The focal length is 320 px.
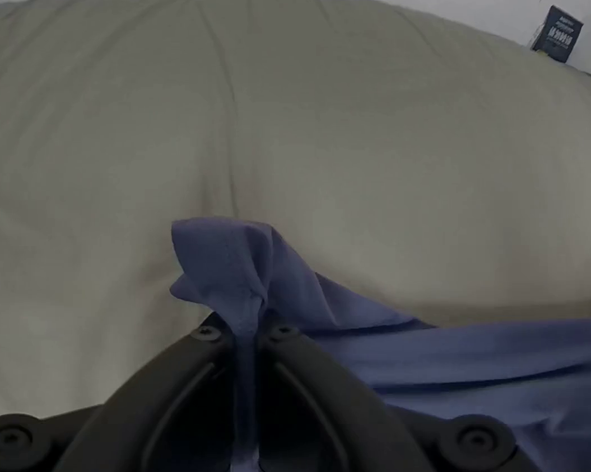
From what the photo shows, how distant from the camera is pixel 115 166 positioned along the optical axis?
0.747 ft

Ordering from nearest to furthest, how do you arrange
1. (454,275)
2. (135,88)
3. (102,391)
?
(102,391)
(454,275)
(135,88)

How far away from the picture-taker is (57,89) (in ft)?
0.846

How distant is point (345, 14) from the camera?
43.5 centimetres

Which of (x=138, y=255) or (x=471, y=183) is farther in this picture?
(x=471, y=183)

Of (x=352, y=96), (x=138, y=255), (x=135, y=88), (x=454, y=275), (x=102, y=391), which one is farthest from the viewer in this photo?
(x=352, y=96)

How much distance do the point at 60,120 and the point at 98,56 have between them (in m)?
0.123

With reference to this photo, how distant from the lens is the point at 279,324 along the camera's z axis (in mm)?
102

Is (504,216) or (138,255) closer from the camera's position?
(138,255)

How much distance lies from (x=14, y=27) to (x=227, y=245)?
0.602m

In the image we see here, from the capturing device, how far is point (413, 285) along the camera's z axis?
228 mm

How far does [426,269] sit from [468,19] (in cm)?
71.3

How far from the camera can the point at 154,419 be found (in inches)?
2.21

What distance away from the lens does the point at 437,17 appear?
0.542m

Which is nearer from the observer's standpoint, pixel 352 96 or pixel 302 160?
pixel 302 160

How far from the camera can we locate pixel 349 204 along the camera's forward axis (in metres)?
0.250

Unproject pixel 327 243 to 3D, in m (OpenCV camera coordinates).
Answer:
(0.023, 0.006, 0.232)

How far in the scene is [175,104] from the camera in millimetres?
272

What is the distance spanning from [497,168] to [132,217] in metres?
0.359

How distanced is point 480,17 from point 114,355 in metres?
0.918

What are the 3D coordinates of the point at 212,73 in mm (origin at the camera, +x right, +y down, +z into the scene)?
(-87, -174, 302)

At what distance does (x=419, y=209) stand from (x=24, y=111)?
1.338 ft

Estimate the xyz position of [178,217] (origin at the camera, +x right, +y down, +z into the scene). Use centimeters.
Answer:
(-8.4, -1.2, 22.0)
